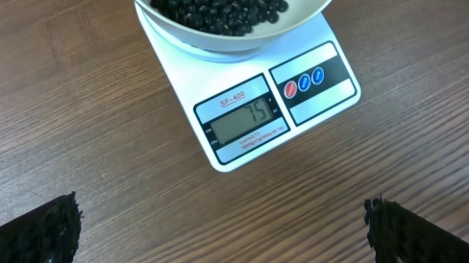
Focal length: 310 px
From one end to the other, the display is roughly 5.1 centimeters.
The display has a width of 2.0 centimeters.
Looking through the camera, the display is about 26.4 centimeters away.
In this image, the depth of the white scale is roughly 26.6 centimeters.
